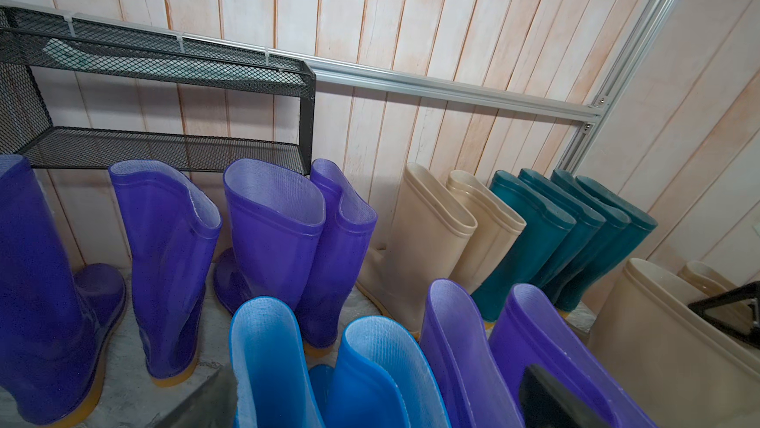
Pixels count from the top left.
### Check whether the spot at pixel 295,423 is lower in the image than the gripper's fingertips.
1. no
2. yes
2.

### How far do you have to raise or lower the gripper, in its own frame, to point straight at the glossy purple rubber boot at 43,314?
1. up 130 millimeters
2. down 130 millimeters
2.

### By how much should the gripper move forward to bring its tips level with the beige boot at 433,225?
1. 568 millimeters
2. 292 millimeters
2.

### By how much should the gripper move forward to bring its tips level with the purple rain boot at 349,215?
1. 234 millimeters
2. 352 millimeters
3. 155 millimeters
1.

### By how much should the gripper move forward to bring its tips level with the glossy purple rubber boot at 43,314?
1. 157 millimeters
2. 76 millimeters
1.

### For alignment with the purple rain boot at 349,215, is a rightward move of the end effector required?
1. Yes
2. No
2.

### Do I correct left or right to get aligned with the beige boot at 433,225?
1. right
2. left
1.

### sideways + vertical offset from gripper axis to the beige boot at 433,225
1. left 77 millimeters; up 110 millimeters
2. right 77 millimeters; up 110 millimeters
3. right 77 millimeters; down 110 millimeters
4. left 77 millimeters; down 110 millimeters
3.

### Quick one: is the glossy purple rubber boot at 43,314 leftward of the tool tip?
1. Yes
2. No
1.

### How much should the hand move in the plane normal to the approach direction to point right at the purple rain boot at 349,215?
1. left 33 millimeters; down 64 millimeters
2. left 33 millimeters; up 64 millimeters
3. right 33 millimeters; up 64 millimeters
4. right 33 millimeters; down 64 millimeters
1.

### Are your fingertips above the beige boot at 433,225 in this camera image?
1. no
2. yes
1.

